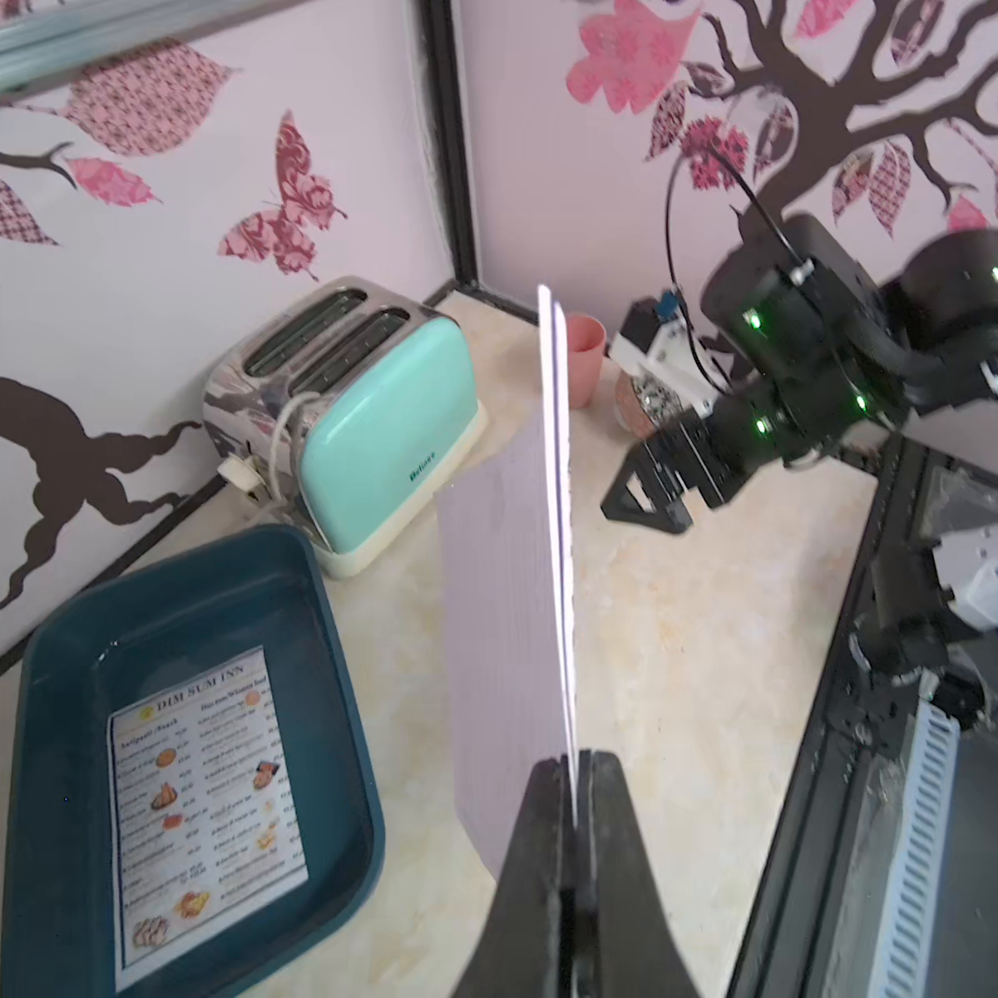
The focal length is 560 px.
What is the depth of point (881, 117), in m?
0.55
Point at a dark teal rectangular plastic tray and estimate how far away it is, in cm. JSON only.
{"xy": [152, 629], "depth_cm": 57.4}
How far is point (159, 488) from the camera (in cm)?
68.1
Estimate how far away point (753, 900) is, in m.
0.47
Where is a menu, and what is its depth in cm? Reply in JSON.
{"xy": [207, 857], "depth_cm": 46.9}
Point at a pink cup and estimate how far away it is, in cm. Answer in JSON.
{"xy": [585, 330], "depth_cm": 75.6}
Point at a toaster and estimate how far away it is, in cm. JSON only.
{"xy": [346, 417], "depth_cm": 51.7}
